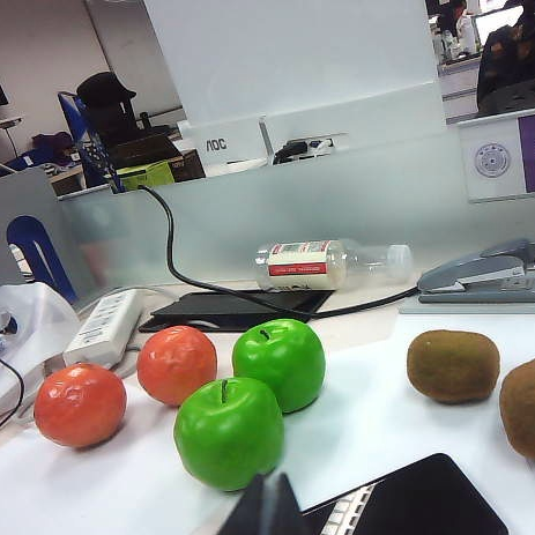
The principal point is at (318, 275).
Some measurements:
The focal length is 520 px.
Give the position of the black phone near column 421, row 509 in the camera frame (x right, y down, z forward), in centimetres.
(6.2, 14.0, 31.7)

Suppose the camera sits at the origin with axes x right, y down, z forward. Where, in centimetres, is the stapler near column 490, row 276?
(17.2, 0.1, 52.8)

position of the kiwi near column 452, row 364 wrt camera, x right, y down, z forward, units centimetres?
(9.9, 6.6, 39.0)

